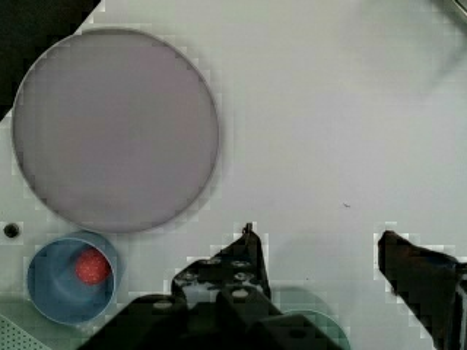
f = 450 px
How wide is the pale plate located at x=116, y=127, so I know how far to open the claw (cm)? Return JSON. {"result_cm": 22.2}
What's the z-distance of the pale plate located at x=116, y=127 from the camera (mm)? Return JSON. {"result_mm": 500}
